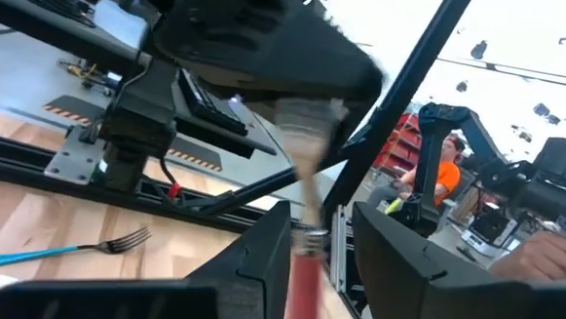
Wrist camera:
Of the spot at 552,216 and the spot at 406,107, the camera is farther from the spot at 406,107.
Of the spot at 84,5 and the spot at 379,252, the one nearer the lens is the spot at 379,252.
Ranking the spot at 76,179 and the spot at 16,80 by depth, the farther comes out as the spot at 16,80.
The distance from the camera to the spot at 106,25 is 75.6 centimetres.
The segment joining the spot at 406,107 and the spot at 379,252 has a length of 50.6 centimetres.
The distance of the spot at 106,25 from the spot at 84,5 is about 10.6 centimetres.
